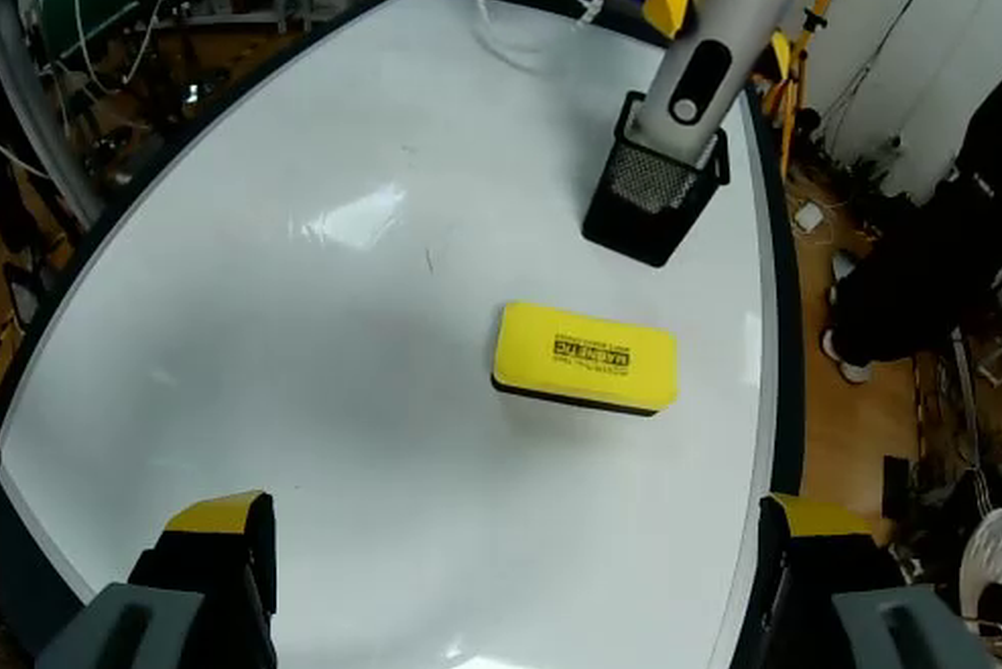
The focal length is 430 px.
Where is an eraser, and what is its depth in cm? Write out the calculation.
Location: (586, 356)
Edges: (579, 403), (594, 318)
Size in pixels = √((594 - 579)² + (403 - 318)²) = 86 px
Actual size ≈ 5.1 cm
Depth = focal length × actual size / size in pixels = 430 × 5.1 / 86 = 25.5 cm
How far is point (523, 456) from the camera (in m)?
0.236
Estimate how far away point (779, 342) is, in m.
0.304
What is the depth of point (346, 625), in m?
0.171
